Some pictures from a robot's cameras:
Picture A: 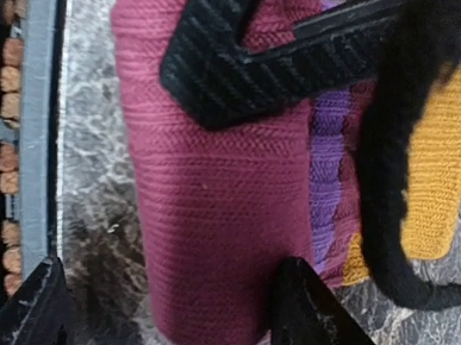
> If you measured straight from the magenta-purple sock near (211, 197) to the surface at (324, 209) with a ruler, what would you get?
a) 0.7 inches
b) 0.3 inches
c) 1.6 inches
c
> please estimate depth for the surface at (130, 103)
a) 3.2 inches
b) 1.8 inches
a
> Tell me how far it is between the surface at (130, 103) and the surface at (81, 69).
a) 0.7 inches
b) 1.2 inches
b
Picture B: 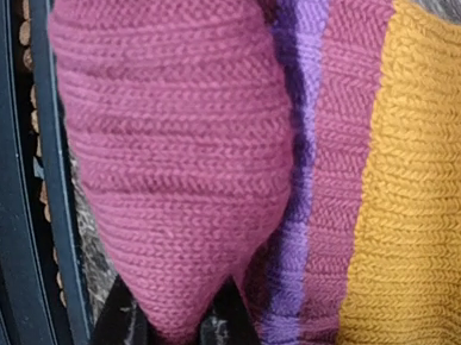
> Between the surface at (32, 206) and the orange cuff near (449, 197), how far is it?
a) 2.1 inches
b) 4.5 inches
b
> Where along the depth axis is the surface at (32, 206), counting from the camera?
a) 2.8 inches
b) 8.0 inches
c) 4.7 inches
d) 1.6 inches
c
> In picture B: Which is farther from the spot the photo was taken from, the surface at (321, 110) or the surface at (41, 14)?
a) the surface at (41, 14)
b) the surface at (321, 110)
a
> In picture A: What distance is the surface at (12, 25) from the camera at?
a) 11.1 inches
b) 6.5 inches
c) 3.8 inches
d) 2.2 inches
c
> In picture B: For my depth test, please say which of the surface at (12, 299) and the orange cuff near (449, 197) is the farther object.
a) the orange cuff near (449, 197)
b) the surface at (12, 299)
b
